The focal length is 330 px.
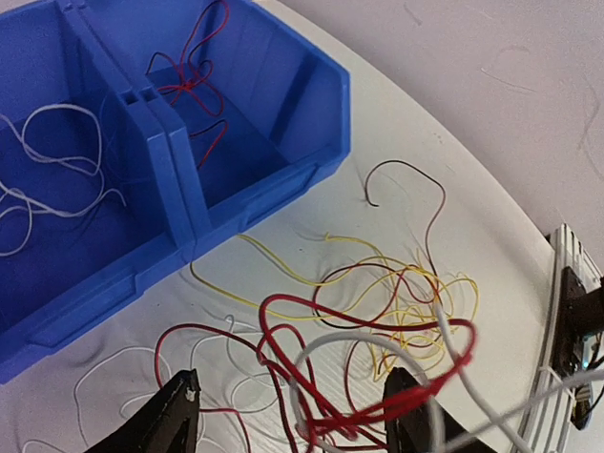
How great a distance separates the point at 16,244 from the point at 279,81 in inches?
10.01

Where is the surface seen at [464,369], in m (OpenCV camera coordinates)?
(0.156, 0.137, 0.266)

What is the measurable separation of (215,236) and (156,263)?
0.148 ft

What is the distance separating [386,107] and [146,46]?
0.329 meters

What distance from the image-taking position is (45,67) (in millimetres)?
201

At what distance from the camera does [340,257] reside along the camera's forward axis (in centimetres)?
28.0

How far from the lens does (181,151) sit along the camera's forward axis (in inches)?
5.91

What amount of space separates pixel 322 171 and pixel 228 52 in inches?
6.32

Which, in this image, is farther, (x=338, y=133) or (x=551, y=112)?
(x=551, y=112)

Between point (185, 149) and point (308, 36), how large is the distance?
0.433 meters

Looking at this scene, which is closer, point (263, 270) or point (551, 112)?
point (263, 270)

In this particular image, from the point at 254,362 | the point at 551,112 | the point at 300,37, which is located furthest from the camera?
the point at 551,112

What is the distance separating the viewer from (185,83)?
31.2 cm

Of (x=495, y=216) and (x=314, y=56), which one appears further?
(x=495, y=216)

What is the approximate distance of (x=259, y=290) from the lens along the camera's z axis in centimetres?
23.8

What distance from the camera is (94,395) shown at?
0.518ft

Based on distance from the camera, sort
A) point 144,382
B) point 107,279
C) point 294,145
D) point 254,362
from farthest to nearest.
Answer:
point 294,145, point 254,362, point 144,382, point 107,279

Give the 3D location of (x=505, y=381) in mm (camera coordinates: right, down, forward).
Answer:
(219, 167, 275)

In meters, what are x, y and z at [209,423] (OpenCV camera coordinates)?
(-0.059, 0.128, 0.178)

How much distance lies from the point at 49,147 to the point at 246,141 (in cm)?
18.9

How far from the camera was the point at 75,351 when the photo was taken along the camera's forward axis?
6.54 inches

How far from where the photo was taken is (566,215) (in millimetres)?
444

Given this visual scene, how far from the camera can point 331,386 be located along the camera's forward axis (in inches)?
8.63
